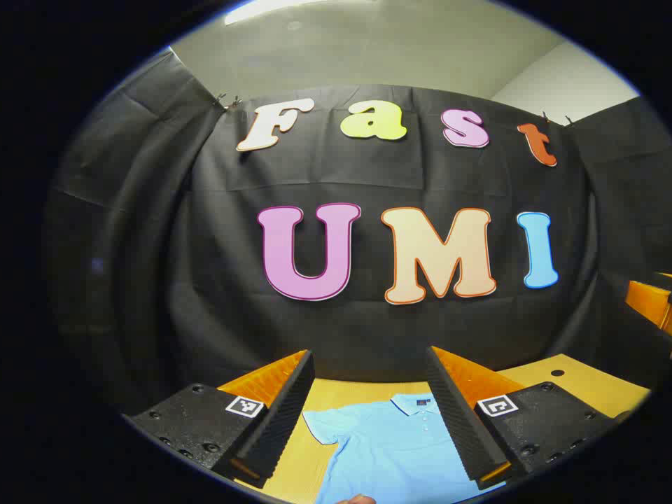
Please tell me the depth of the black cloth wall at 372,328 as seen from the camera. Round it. 0.58 m.
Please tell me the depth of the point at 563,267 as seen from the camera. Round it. 0.45 m.
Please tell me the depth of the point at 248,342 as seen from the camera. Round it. 0.64 m.
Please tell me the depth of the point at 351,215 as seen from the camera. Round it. 0.60 m.
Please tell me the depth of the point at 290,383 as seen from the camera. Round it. 0.10 m.
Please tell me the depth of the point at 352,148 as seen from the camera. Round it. 0.70 m.
